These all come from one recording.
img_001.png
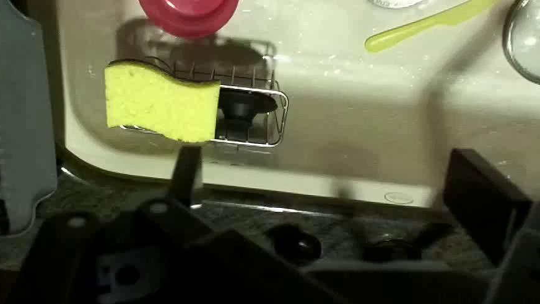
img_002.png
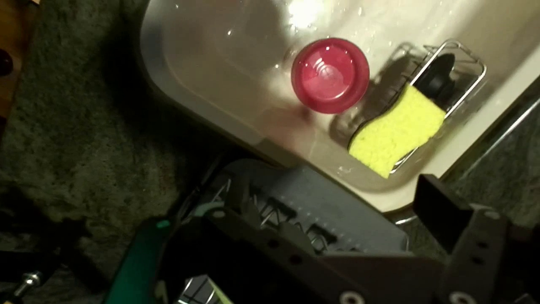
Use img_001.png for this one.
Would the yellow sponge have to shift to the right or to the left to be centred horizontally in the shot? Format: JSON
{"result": "right"}

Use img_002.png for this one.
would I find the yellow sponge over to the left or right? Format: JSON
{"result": "right"}

